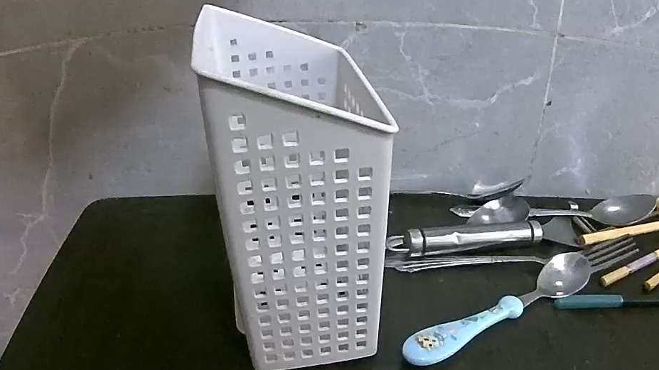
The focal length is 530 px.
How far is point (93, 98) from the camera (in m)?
0.353
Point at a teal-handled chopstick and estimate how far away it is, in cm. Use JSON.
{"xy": [587, 300], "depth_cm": 31.3}
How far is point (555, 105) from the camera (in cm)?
37.0
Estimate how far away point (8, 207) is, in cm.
40.6
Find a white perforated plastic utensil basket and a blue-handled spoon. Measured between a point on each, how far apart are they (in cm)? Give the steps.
White perforated plastic utensil basket: pixel (298, 131), depth ≈ 18.8 cm
Blue-handled spoon: pixel (567, 271), depth ≈ 32.7 cm
Difference across the image ≈ 17.0 cm
Depth difference = 32.7 - 18.8 = 13.9 cm
Distance = √(difference across the image² + depth difference²) = √(17.0² + 13.9²) = 22.0 cm
